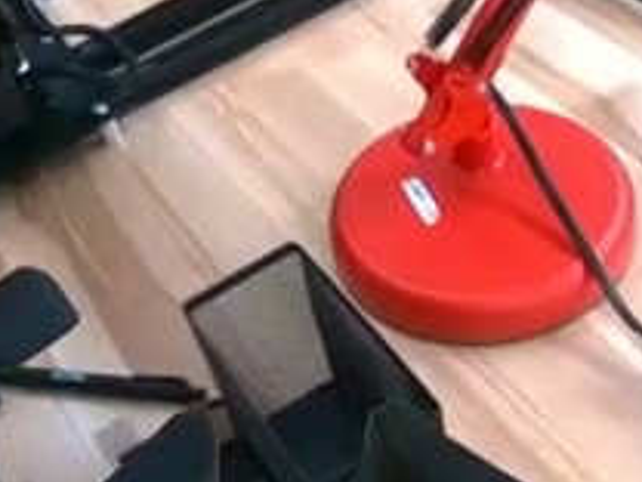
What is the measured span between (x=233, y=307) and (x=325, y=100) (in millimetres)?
256

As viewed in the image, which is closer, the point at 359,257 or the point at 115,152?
the point at 359,257

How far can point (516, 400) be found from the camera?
0.456 m

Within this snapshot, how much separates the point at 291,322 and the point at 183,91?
0.285m

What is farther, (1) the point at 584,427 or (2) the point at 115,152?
(2) the point at 115,152

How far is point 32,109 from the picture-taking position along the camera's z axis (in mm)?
626

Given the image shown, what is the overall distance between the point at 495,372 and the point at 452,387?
0.069 ft

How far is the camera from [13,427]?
489 mm

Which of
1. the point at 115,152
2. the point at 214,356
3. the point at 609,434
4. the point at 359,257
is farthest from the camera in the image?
the point at 115,152

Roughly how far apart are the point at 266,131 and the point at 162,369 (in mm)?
183

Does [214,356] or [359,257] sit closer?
[214,356]

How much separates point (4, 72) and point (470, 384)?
34.4 centimetres

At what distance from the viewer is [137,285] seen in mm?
545

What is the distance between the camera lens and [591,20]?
639 millimetres

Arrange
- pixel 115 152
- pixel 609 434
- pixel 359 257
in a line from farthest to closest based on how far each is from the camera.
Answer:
pixel 115 152 > pixel 359 257 > pixel 609 434

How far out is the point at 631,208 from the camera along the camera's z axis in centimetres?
49.9

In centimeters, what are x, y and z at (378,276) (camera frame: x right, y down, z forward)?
(2.6, 1.7, 48.9)

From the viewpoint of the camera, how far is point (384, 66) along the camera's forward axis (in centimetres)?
64.5

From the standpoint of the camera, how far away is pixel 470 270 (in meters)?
0.481

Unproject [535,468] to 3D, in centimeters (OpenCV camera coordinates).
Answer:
(8.9, 9.6, 43.1)

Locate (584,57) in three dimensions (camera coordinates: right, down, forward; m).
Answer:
(0.153, -0.107, 0.613)

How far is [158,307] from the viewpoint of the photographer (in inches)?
20.90

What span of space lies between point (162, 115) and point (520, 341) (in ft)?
0.954
